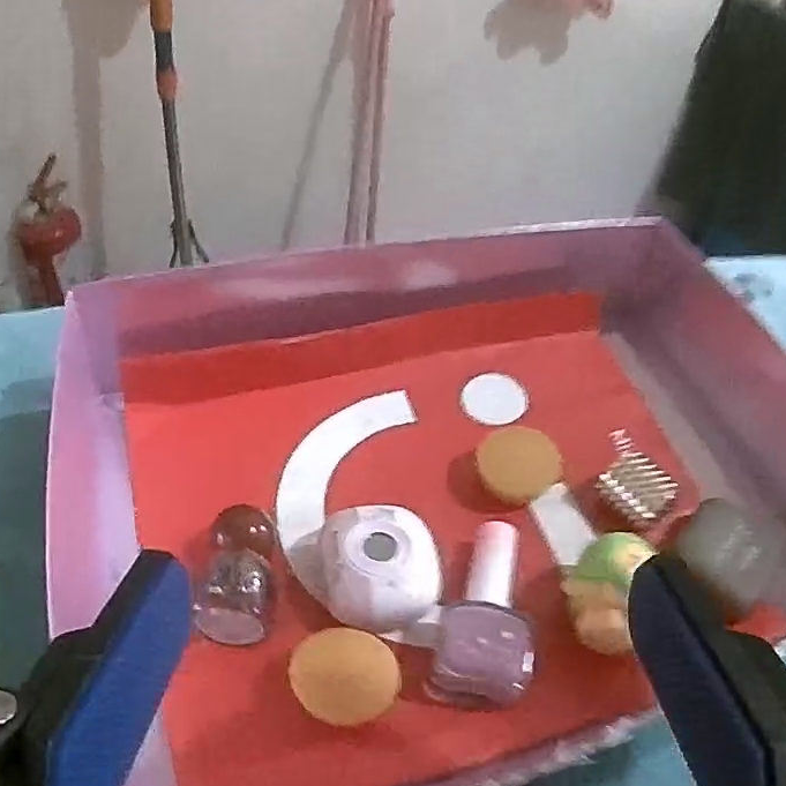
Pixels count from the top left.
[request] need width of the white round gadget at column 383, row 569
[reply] roughly 1.7 inches
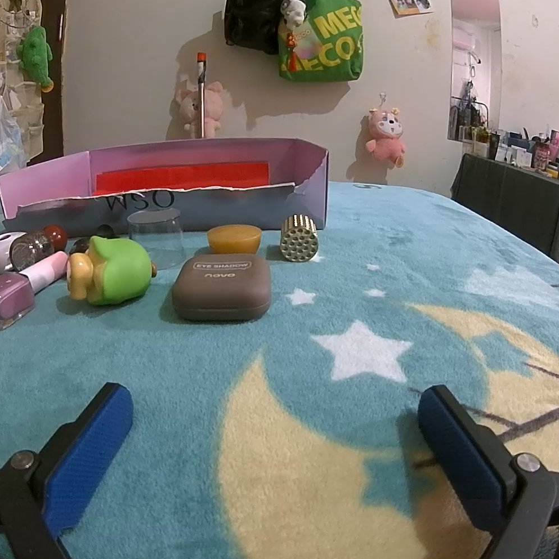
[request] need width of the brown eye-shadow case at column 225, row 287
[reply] roughly 1.8 inches
